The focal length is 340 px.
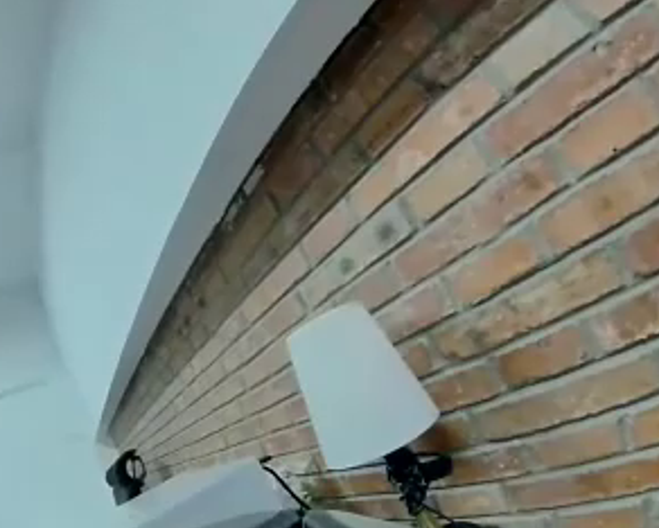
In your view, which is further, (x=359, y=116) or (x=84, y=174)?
(x=84, y=174)

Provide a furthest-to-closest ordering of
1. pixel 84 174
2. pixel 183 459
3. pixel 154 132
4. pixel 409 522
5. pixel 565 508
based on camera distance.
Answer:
1. pixel 183 459
2. pixel 84 174
3. pixel 154 132
4. pixel 409 522
5. pixel 565 508

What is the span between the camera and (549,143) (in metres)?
0.338

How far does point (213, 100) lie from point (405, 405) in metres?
0.473

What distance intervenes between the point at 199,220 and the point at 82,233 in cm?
79.4

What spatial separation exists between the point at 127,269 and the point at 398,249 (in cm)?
68.3

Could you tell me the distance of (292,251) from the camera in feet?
1.972

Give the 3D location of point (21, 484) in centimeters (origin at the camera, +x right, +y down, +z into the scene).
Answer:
(-254.9, 167.2, 175.5)

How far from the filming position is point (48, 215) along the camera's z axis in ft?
5.266

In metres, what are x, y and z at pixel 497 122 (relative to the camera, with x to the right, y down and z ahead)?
(0.187, -0.164, 0.370)

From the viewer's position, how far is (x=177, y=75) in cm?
52.1

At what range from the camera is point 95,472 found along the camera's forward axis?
215.8cm

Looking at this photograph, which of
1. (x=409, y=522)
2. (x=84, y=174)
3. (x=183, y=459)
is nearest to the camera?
(x=409, y=522)

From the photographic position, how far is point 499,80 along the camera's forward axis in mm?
361

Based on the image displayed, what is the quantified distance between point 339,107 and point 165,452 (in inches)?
61.46

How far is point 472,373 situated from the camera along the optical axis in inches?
16.18

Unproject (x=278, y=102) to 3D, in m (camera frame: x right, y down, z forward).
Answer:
(-0.068, -0.231, 0.478)

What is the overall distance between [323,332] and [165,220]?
0.402 m

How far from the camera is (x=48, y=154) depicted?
1.376m

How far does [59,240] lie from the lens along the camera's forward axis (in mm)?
1452

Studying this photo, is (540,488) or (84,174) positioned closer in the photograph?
(540,488)

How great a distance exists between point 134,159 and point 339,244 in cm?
49.1

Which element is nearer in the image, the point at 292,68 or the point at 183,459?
the point at 292,68
